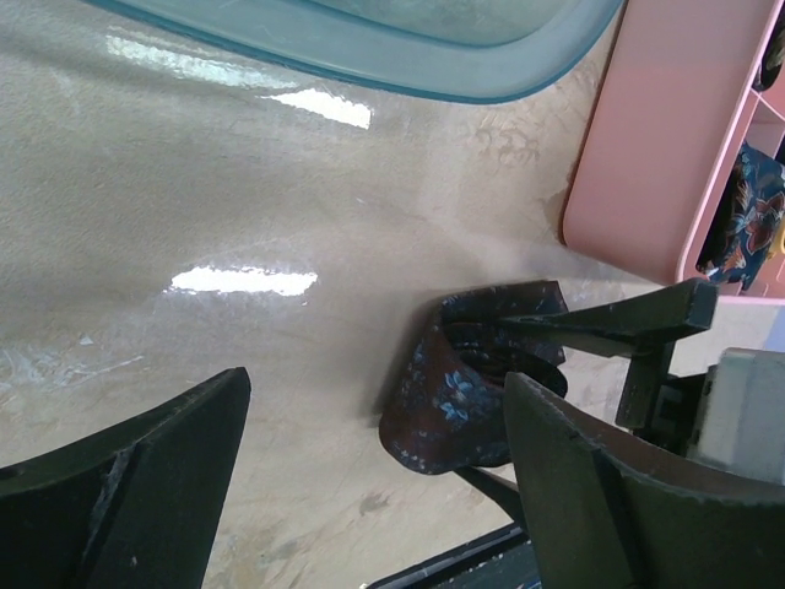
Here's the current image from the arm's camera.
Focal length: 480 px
Horizontally, the roll located at (460, 381) is offset from the gripper to the right.
In the left-right direction, the pink tray located at (650, 147) is displaced from the claw by 6 inches right.
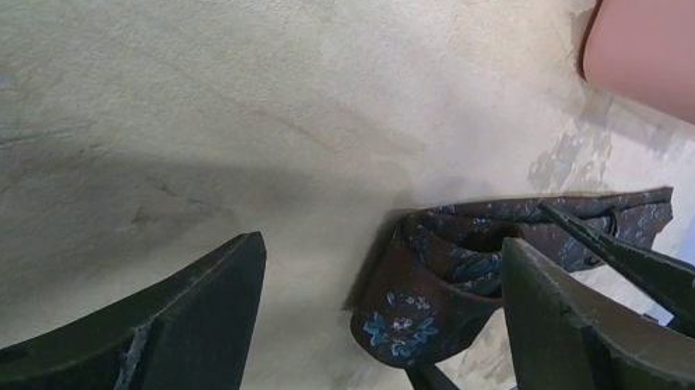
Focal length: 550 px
Horizontally, the coil located at (430, 295) is offset from the gripper to the right.
